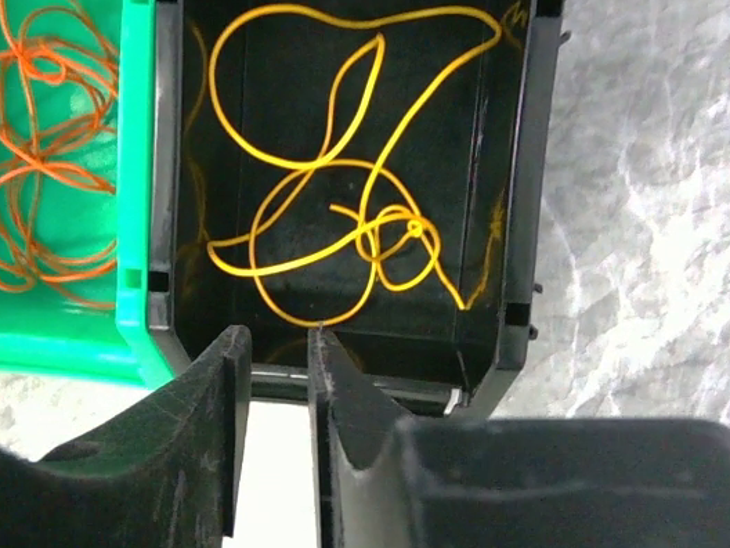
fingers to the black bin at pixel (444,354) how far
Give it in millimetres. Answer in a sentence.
Distance from the claw tips to the black bin at pixel (444,354) is estimated at 125mm.

